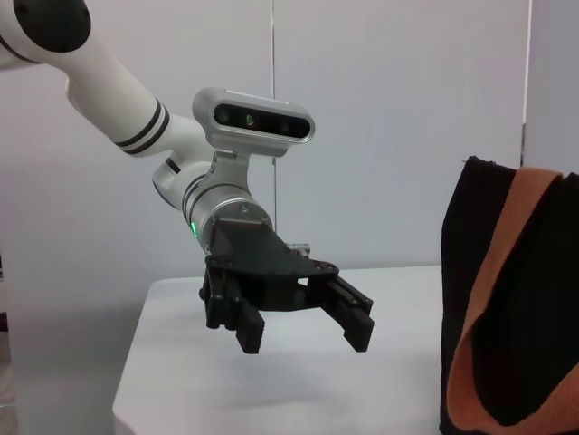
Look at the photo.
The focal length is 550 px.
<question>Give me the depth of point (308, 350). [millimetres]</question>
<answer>536</answer>
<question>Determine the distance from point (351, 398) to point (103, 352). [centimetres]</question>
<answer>50.1</answer>
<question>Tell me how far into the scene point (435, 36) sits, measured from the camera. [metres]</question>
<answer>0.828</answer>
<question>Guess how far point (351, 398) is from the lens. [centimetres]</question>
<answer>44.1</answer>
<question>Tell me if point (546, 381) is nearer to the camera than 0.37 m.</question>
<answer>Yes</answer>
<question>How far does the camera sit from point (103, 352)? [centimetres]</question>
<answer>81.6</answer>
